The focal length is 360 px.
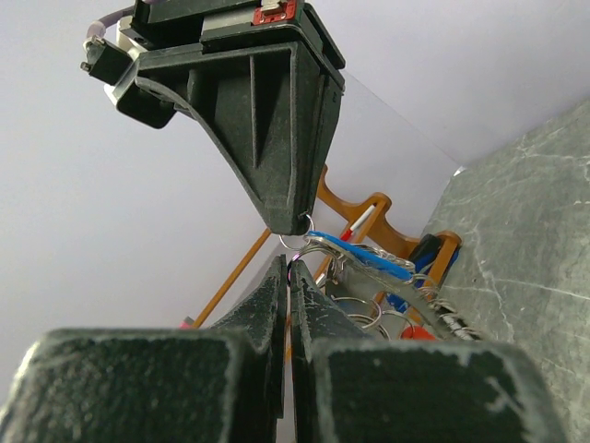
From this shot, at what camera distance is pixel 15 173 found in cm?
64.0

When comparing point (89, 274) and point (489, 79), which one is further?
point (489, 79)

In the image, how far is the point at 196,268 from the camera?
27.06 inches

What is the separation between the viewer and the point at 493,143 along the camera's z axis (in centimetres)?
84.0

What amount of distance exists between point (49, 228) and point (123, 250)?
5.15 inches

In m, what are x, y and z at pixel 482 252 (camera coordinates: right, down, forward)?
(0.303, 0.046, 0.576)

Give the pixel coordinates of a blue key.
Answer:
(364, 257)

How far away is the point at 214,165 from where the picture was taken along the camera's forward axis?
0.75 m

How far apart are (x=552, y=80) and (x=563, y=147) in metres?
0.18

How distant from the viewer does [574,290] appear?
379 mm

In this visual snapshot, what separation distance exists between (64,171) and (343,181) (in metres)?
0.57

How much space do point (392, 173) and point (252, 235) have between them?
39.4 cm

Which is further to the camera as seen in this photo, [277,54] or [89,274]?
[89,274]

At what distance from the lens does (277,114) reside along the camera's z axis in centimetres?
16.3

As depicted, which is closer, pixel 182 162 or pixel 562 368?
pixel 562 368

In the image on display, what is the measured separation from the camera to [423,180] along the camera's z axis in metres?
0.91

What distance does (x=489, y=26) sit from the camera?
65.8 cm

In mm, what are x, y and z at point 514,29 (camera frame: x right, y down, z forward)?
(395, -347, 639)
